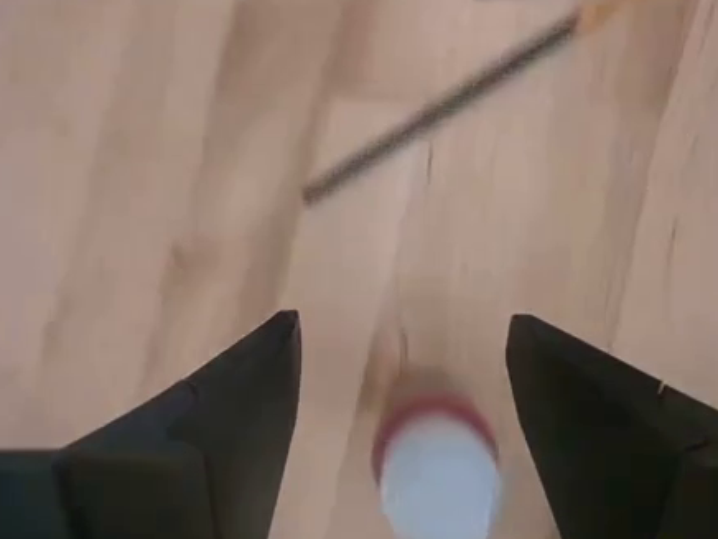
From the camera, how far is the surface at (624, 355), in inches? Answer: 8.1
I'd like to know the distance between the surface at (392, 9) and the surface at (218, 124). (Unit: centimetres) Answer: 8.8
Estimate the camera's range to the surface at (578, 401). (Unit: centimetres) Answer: 7.7
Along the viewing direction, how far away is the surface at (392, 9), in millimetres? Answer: 224
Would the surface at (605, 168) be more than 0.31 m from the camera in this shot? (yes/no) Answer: No
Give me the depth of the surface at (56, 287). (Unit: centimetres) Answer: 22.9
